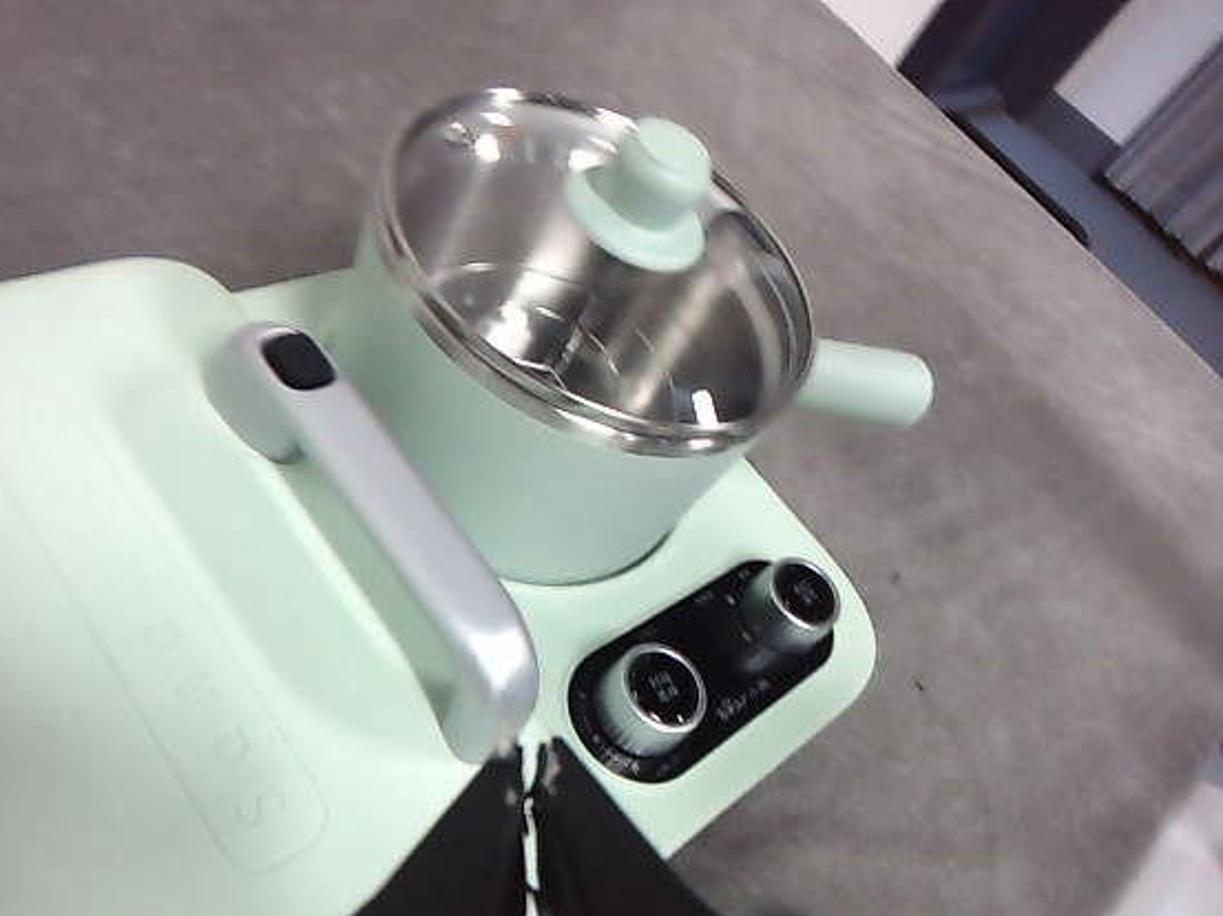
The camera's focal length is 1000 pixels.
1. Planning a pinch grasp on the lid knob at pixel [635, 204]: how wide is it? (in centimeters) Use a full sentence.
Width-wise, the lid knob at pixel [635, 204] comes in at 4.2 cm.
